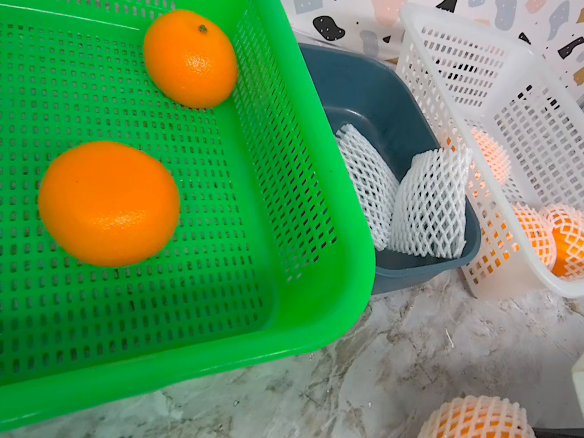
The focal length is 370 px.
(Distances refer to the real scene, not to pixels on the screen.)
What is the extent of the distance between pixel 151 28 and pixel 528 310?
44.8cm

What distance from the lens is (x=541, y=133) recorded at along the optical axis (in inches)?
18.71

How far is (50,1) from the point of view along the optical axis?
36.6 centimetres

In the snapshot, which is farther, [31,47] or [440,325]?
[31,47]

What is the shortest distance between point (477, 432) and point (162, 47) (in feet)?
1.166

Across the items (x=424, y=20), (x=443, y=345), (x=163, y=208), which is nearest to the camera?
(x=163, y=208)

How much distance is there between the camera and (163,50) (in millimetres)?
336

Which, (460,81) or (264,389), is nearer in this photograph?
(264,389)

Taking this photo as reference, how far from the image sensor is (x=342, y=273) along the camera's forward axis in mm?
231

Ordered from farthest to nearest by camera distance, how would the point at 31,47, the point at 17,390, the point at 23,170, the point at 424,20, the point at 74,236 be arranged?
the point at 424,20 > the point at 31,47 > the point at 23,170 > the point at 74,236 > the point at 17,390

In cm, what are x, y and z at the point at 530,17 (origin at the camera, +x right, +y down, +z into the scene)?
(36.6, -28.6, 54.5)

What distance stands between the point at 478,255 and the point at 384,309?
10.8 cm

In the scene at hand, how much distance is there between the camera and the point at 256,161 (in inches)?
13.48

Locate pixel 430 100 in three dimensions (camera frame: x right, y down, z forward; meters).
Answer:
(0.144, -0.112, 0.376)

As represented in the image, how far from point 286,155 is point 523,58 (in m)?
0.416

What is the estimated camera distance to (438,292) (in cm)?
35.2

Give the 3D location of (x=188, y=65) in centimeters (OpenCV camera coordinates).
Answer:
(-7.9, -11.4, 33.7)

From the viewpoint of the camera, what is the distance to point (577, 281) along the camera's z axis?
0.879 ft

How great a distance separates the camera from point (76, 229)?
0.227 meters

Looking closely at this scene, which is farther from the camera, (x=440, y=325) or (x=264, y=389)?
(x=440, y=325)

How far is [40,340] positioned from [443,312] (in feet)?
1.013

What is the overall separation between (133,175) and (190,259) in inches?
2.84

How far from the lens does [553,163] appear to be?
1.502ft
